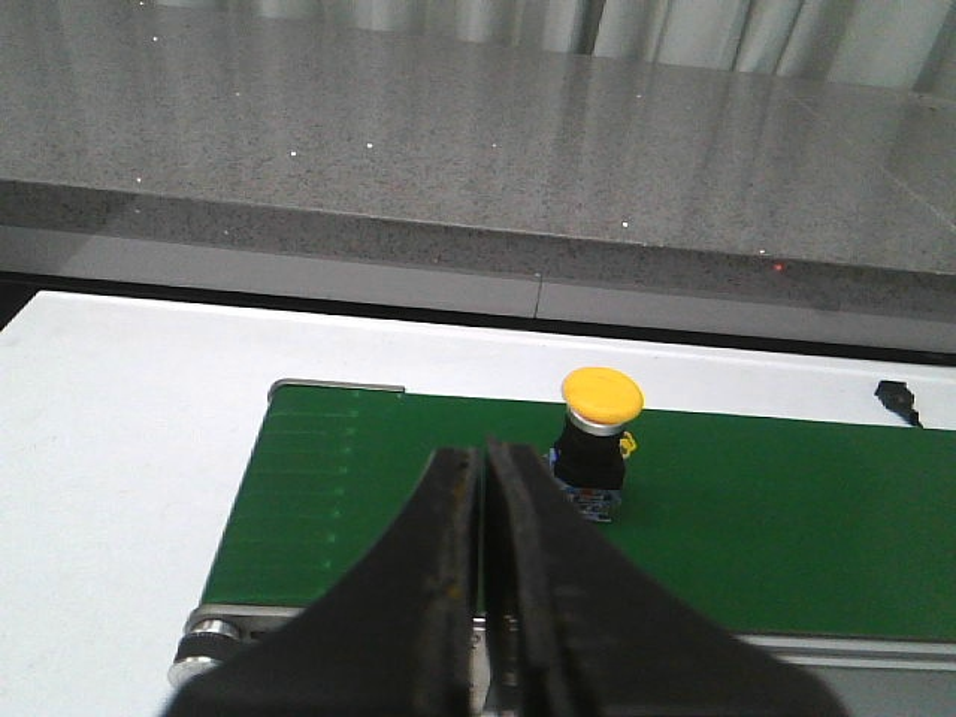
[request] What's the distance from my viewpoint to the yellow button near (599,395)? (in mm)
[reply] ~332 mm
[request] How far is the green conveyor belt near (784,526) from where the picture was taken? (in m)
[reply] ~0.379 m
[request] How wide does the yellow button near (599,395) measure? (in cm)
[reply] ~3.7 cm
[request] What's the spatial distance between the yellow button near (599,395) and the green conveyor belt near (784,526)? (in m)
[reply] ~0.134 m
